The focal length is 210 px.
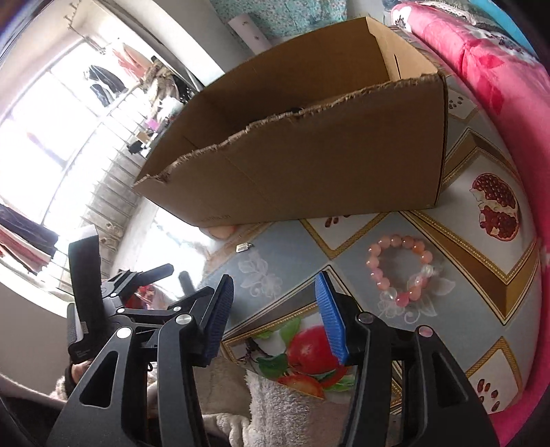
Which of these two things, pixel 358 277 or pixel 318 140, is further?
pixel 358 277

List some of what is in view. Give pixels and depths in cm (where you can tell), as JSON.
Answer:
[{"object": "bracelet", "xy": [400, 272]}, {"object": "clip", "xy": [242, 247], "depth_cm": 22.3}, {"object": "table", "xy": [481, 261]}, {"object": "box", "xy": [309, 155], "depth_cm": 11.8}]

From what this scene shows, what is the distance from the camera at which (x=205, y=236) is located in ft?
0.884

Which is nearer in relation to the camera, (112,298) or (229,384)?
(112,298)

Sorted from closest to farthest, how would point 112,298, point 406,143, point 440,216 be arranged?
point 406,143
point 440,216
point 112,298

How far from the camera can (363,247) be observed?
0.154 metres

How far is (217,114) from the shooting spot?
329 mm

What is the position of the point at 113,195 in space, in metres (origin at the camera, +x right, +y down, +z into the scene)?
(-1.784, -0.355, 1.871)

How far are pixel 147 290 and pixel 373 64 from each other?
1.542 ft

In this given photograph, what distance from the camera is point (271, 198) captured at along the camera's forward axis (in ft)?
0.568

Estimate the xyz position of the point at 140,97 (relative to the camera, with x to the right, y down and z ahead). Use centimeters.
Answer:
(-159.8, -157.6, 183.2)

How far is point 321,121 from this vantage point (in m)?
0.093

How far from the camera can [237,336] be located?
17.5cm

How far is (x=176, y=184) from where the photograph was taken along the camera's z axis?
0.178 meters

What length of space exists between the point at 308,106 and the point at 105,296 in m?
0.374

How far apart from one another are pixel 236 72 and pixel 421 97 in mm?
292

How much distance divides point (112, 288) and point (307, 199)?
234 mm

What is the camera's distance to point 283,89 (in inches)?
10.79
